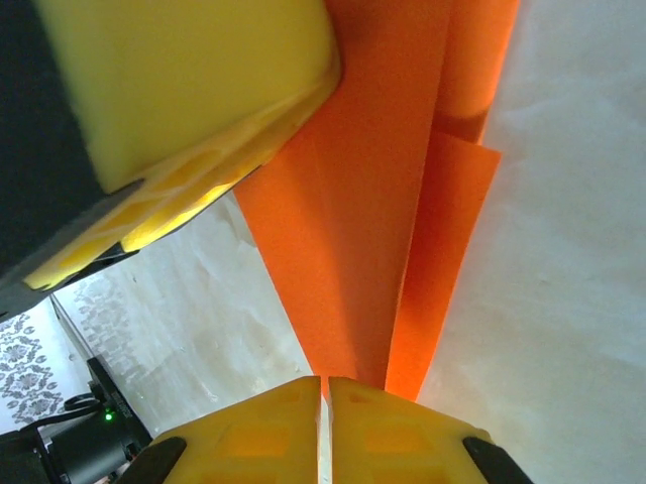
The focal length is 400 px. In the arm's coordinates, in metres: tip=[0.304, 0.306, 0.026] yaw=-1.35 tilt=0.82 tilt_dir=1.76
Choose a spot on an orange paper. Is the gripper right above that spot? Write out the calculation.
Orange paper: at (330, 207)
Spot straight below the gripper: (353, 376)
Error right in the picture ≈ -0.008 m
Error up in the picture ≈ 0.043 m
Picture right, in the arm's axes = (cos(yaw), sin(yaw)) = (cos(-1.35), sin(-1.35)) = (0.219, -0.976)
Picture up, in the arm's axes = (-sin(yaw), cos(yaw)) = (0.976, 0.219)
Move = error right × picture right + error up × picture up = -0.008 × (0.219, -0.976) + 0.043 × (0.976, 0.219) = (0.040, 0.017) m
New position = tip + move = (0.304, 0.306) + (0.040, 0.017) = (0.344, 0.323) m
Length of the move = √(0.040² + 0.017²) = 0.043 m
Lined up (within 0.02 m)? 0.043 ≥ 0.02, so no
